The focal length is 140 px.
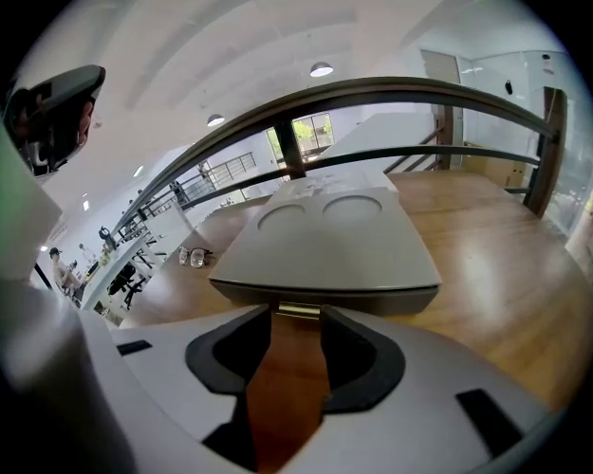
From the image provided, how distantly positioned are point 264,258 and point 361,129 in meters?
2.064

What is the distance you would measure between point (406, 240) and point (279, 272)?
132mm

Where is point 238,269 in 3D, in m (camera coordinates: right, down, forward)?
(-0.069, 0.039, 0.162)

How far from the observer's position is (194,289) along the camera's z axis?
0.763ft

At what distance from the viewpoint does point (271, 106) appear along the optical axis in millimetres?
350

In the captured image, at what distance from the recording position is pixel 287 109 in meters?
0.351

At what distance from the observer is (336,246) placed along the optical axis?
0.148m

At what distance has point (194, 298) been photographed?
0.708 ft

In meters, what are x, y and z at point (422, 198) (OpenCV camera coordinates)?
(0.266, -0.081, 0.240)

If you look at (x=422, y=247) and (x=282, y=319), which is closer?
(x=422, y=247)

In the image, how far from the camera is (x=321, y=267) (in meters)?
0.132

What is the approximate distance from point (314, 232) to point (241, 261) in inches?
3.90

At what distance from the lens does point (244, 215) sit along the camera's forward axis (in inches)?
17.10

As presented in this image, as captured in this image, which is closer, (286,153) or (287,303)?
(287,303)

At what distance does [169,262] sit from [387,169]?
227.3cm

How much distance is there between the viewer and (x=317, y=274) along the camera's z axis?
0.127 meters

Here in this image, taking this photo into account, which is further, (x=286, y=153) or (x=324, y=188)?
(x=286, y=153)
